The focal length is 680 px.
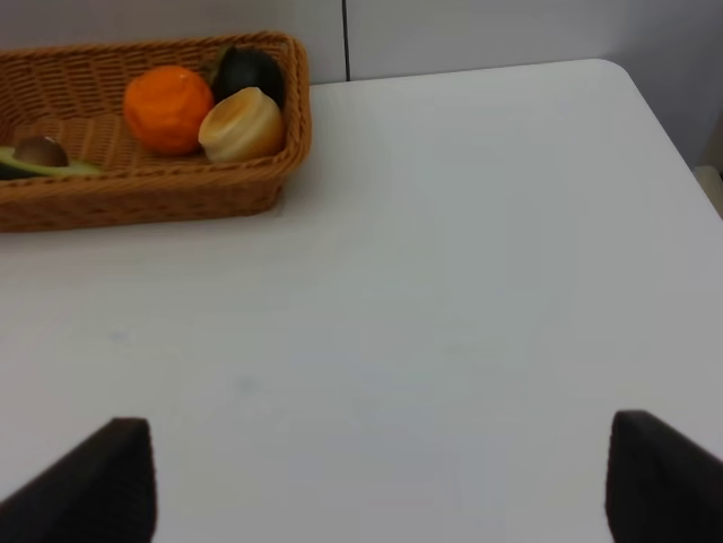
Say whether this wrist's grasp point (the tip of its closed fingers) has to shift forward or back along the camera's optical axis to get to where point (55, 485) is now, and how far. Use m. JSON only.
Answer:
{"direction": "back", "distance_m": 0.027}

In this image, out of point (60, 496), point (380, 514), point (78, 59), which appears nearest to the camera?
point (60, 496)

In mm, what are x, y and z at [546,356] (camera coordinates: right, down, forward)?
(118, 50, 433)

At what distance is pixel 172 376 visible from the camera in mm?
439

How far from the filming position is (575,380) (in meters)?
0.42

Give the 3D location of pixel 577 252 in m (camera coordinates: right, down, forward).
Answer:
(0.156, -0.018, 0.490)

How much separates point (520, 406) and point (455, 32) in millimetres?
362

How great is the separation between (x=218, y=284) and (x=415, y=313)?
14.3 cm

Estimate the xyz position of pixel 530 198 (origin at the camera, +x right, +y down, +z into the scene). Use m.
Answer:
(0.132, -0.061, 0.530)

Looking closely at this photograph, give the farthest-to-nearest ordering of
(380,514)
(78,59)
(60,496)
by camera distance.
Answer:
1. (78,59)
2. (380,514)
3. (60,496)

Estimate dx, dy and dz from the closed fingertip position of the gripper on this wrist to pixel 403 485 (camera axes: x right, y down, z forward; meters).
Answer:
(0.019, 0.086, 0.262)

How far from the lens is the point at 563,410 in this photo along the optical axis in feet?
1.34

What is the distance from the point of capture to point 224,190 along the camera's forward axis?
499 millimetres

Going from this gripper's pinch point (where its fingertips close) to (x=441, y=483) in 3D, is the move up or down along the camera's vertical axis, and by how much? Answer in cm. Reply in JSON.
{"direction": "down", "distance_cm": 8.4}

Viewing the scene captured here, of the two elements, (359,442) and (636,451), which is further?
(359,442)

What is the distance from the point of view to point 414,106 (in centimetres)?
61.6

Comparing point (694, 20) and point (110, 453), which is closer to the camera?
point (110, 453)

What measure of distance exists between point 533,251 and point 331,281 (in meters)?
0.15

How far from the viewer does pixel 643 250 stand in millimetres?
488

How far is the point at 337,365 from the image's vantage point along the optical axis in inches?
17.22

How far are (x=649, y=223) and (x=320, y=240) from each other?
0.797ft

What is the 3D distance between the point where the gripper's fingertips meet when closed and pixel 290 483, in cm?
28.4

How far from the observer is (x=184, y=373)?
440 millimetres

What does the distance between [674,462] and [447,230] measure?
16.55 inches

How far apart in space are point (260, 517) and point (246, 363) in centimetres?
10.3

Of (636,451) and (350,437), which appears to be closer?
(636,451)

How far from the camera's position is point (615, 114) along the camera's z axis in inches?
23.28
